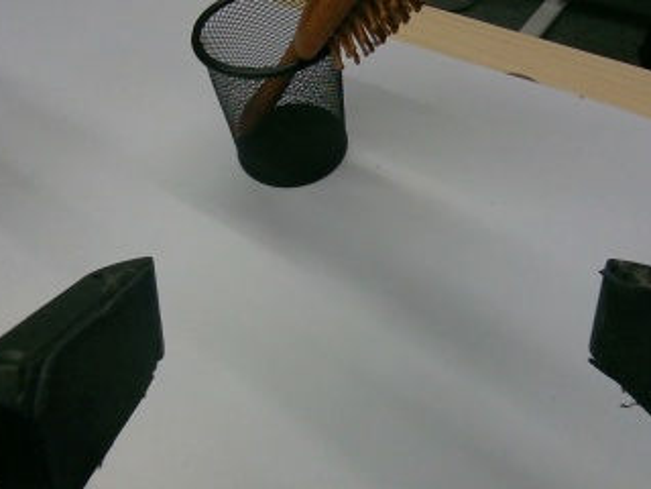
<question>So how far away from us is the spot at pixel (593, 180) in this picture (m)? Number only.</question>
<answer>0.29</answer>
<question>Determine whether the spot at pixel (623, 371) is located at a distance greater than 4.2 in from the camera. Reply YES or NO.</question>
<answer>NO.</answer>
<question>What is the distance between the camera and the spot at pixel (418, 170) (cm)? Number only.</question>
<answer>31</answer>
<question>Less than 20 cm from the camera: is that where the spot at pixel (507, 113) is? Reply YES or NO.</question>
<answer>NO.</answer>
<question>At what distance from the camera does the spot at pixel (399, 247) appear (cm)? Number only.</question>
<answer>28</answer>
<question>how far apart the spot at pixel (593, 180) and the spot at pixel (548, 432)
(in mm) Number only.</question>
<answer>173</answer>
